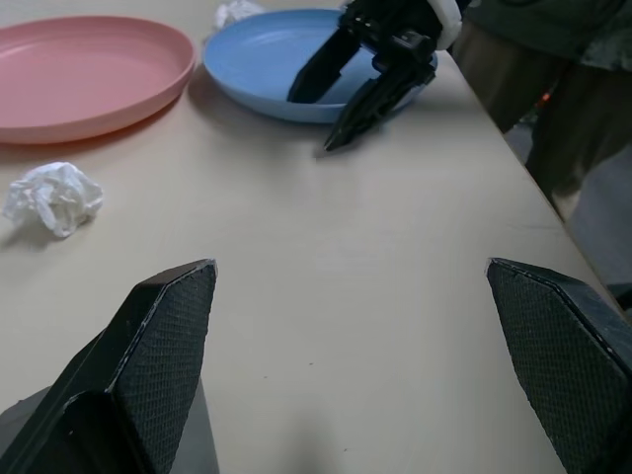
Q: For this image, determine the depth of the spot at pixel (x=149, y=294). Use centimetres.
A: 7.2 centimetres
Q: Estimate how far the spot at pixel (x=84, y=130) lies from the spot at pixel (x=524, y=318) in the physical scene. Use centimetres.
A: 27.3 centimetres
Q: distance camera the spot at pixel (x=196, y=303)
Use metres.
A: 0.088 metres
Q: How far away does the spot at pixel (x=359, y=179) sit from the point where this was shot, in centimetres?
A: 24.7 centimetres
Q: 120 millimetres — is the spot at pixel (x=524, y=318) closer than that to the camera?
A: Yes
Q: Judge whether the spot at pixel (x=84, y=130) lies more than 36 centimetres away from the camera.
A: No
